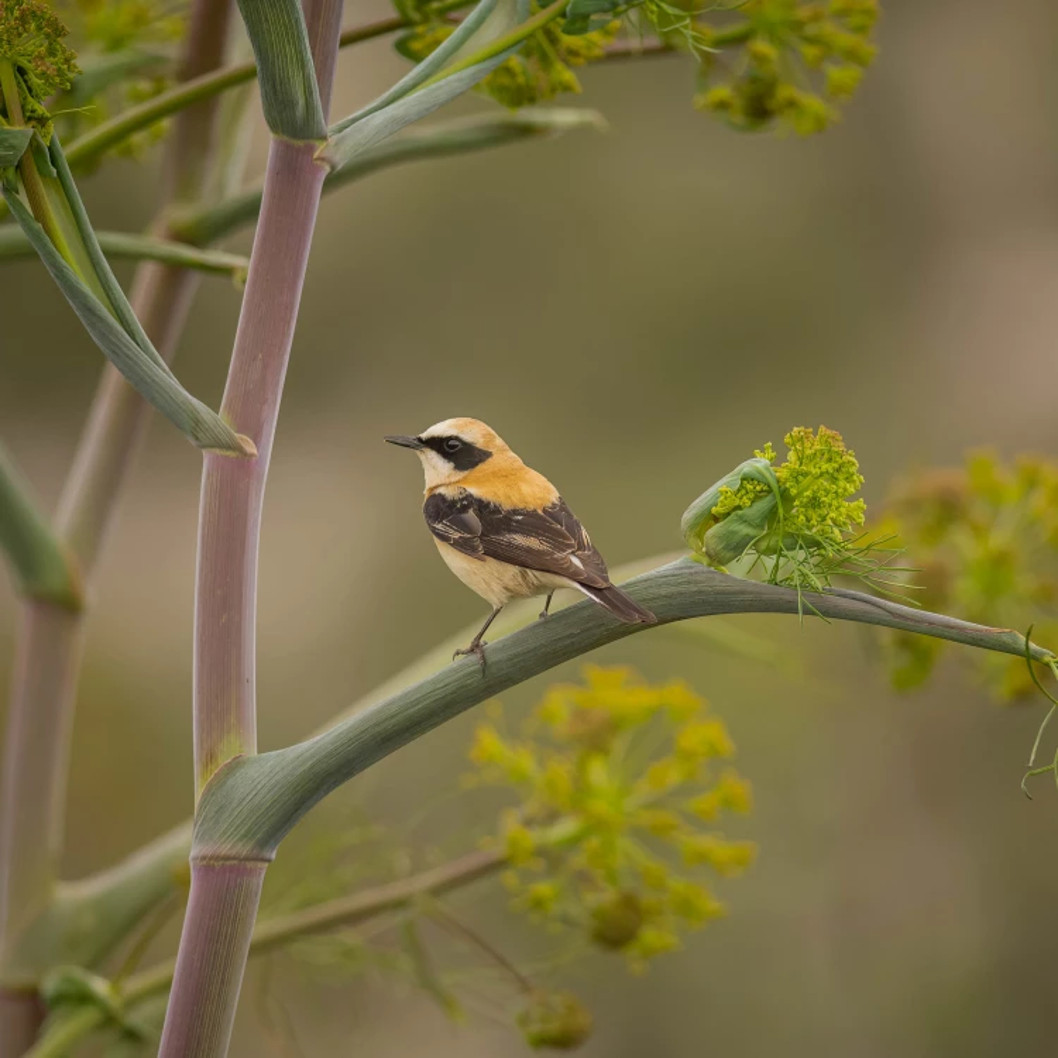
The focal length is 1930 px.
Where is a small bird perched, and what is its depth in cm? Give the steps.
Pixel: (507, 526)
Edge pixels: (419, 436), (625, 622)
Span in pixels = √((625 − 419)² + (622 − 436)²) = 278 px
Real span ≈ 12.4 cm
Distance = focal length × real span ÷ span in pixels = 1930 × 12.4 ÷ 278 = 86.1 cm
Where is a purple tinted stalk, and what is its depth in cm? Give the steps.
Pixel: (246, 478)
Edge pixels: (201, 789), (291, 146)
Span in pixels = √((291 − 201)² + (789 − 146)²) = 649 px
Real span ≈ 22.8 cm
Distance = focal length × real span ÷ span in pixels = 1930 × 22.8 ÷ 649 = 67.8 cm
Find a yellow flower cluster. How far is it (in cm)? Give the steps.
Pixel: (618, 809)
Edge pixels: (570, 684), (669, 950)
Span in pixels = √((669 − 570)² + (950 − 684)²) = 284 px
Real span ≈ 13.5 cm
Distance = focal length × real span ÷ span in pixels = 1930 × 13.5 ÷ 284 = 91.7 cm
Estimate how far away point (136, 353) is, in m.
0.643
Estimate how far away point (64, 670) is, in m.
0.892
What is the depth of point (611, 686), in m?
0.946
